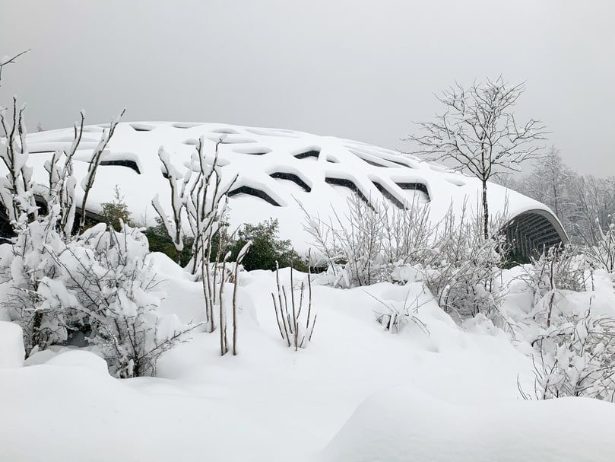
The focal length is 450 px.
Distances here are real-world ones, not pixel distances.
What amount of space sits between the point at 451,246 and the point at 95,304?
4.01m

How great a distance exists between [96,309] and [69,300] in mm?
179

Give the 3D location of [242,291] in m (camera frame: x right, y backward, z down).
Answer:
(-0.54, -3.67, 0.49)

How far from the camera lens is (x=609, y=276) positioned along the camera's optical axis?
279 inches

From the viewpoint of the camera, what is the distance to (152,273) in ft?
11.5

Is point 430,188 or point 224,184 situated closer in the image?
point 224,184

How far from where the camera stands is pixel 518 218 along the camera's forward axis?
25.6 m

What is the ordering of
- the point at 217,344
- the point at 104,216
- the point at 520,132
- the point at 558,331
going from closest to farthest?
the point at 217,344, the point at 558,331, the point at 520,132, the point at 104,216

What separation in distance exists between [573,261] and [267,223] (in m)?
11.1

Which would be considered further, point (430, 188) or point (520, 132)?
point (430, 188)

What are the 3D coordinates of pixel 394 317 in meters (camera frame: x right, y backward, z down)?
(0.81, -4.15, 0.80)

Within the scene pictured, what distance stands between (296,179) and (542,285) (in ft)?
57.1

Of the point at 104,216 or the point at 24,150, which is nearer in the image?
the point at 24,150

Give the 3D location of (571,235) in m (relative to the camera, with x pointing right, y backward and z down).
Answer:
(21.08, -35.62, 0.36)

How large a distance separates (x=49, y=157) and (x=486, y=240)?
1951cm

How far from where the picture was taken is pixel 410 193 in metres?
23.2

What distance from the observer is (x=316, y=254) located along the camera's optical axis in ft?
22.8

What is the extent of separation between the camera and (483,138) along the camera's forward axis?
10.6 m

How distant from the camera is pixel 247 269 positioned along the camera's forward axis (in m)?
14.5

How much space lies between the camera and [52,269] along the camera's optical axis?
113 inches

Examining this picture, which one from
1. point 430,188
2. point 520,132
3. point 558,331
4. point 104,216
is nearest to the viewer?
point 558,331

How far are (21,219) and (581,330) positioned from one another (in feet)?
12.0

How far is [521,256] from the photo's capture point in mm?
23724
